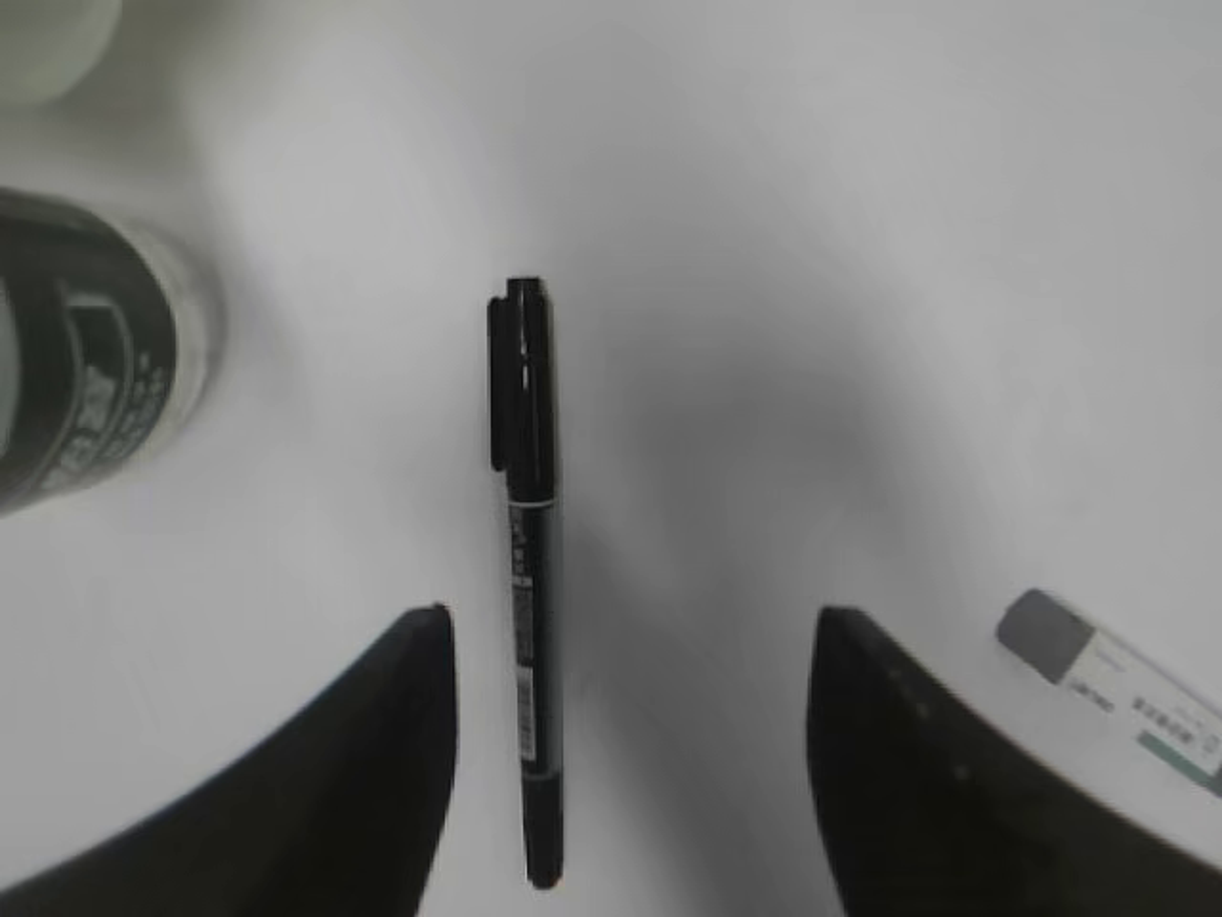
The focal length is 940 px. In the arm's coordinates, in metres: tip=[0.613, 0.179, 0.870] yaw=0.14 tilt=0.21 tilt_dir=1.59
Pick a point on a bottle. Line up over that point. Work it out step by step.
Bottle: at (107, 316)
Going straight down, the gripper lands at: (614, 514)
Offset right in the picture ≈ -0.086 m
Offset up in the picture ≈ 0.046 m
Picture right, in the arm's axes = (cos(yaw), sin(yaw)) = (cos(0.14), sin(0.14)) = (0.990, 0.140)
Picture up, in the arm's axes = (-sin(yaw), cos(yaw)) = (-0.140, 0.990)
Move = offset right · picture right + offset up · picture up = -0.086 · (0.990, 0.140) + 0.046 · (-0.140, 0.990) = (-0.092, 0.033) m
Goal = tip + move = (0.613, 0.179) + (-0.092, 0.033) = (0.521, 0.212) m
Distance to move = √((-0.092)² + 0.033²) = 0.098 m
Lined up before the move (within 0.02 m)? 0.098 ≥ 0.02, so no
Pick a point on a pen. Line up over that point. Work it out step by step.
Pen: at (520, 319)
Going straight down, the gripper lands at: (614, 514)
Offset right in the picture ≈ -0.021 m
Offset up in the picture ≈ 0.044 m
Picture right, in the arm's axes = (cos(yaw), sin(yaw)) = (cos(0.14), sin(0.14)) = (0.990, 0.140)
Picture up, in the arm's axes = (-sin(yaw), cos(yaw)) = (-0.140, 0.990)
Move = offset right · picture right + offset up · picture up = -0.021 · (0.990, 0.140) + 0.044 · (-0.140, 0.990) = (-0.027, 0.041) m
Goal = tip + move = (0.613, 0.179) + (-0.027, 0.041) = (0.586, 0.220) m
Distance to move = √((-0.027)² + 0.041²) = 0.049 m
Lined up before the move (within 0.02 m)? 0.049 ≥ 0.02, so no
